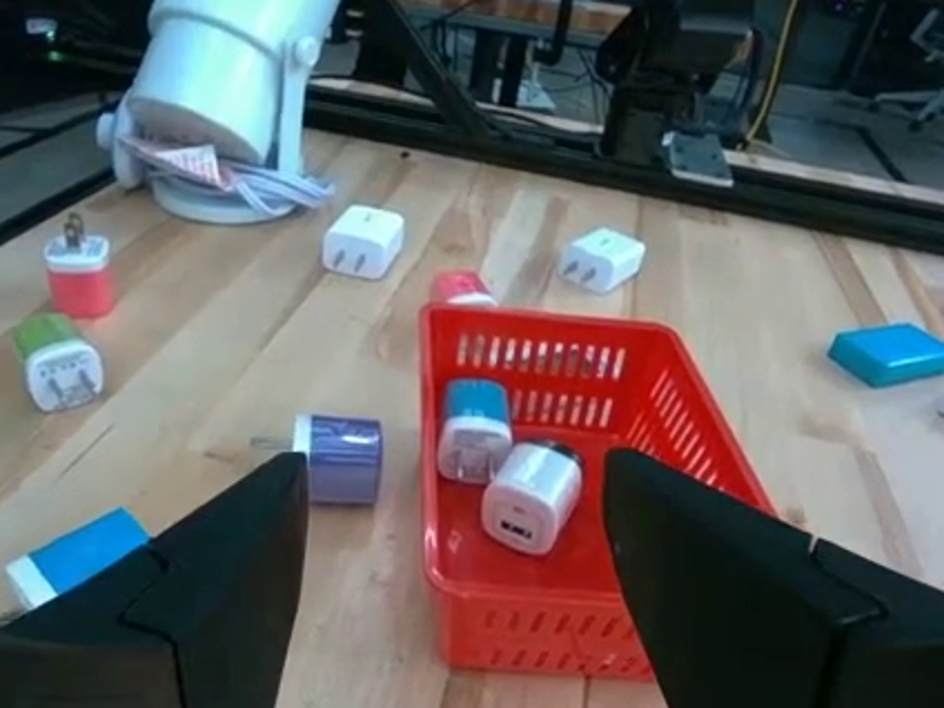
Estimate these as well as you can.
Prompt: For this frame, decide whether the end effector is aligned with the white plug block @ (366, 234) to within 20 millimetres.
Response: nope

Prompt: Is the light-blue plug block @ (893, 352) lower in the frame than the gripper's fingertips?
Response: nope

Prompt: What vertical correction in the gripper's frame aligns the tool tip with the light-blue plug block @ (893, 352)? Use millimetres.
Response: 81 millimetres down

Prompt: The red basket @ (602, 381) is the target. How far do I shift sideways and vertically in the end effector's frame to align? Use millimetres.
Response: 79 millimetres right, then 67 millimetres down

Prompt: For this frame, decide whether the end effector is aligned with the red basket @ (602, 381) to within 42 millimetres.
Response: nope

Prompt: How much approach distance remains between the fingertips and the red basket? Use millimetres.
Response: 210 millimetres

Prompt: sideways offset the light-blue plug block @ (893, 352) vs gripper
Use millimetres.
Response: 266 millimetres right

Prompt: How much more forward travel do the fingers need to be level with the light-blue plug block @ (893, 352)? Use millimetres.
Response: 288 millimetres

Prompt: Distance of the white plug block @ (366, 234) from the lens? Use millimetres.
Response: 438 millimetres

